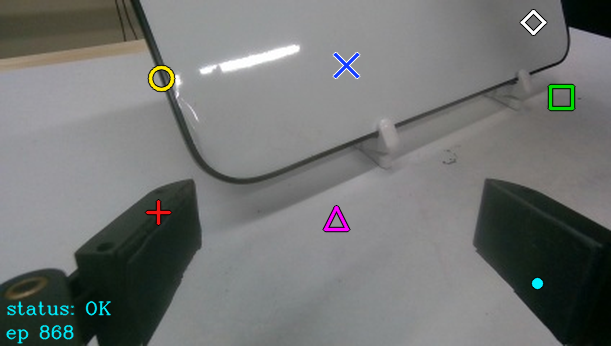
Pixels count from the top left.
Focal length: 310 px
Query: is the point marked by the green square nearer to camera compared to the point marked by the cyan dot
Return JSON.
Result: {"value": false}
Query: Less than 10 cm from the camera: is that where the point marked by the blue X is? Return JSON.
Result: {"value": false}
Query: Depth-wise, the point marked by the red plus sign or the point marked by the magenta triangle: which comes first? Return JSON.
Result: {"value": "point marked by the red plus sign"}
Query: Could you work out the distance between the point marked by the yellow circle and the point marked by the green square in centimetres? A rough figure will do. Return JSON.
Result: {"value_cm": 37}
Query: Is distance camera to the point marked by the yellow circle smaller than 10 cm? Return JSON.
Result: {"value": false}
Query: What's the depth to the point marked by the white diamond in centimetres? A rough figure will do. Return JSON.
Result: {"value_cm": 30}
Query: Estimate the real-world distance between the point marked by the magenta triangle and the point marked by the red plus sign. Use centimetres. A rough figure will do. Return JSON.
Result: {"value_cm": 13}
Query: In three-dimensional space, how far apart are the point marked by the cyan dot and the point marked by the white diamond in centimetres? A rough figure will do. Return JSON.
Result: {"value_cm": 32}
